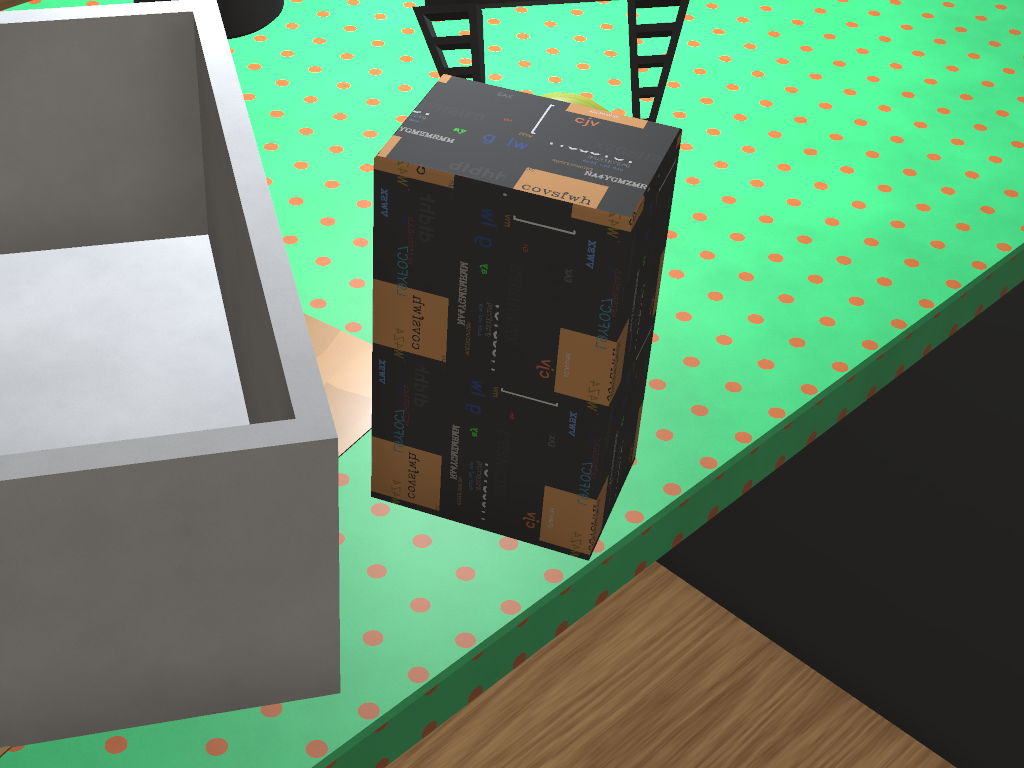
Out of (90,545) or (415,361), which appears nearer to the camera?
(90,545)

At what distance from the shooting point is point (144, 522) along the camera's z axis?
50.8cm

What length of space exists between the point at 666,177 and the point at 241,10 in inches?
17.15

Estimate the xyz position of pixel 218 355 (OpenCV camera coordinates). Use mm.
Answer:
(-128, -12, 720)

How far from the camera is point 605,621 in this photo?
1853mm

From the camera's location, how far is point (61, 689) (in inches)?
21.45

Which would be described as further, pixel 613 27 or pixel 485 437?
pixel 613 27

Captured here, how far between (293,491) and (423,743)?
4.059ft

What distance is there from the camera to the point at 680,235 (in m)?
0.82

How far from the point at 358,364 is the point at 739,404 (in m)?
0.17

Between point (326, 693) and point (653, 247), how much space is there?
0.645 feet

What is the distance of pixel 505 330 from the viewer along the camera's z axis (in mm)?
586

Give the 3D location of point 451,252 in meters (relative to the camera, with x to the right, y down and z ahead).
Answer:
(-0.021, -0.046, 0.573)

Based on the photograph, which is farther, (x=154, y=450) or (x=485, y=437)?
(x=485, y=437)

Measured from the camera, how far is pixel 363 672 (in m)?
0.59

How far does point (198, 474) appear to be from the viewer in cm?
50.1

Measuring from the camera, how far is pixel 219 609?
0.54 meters
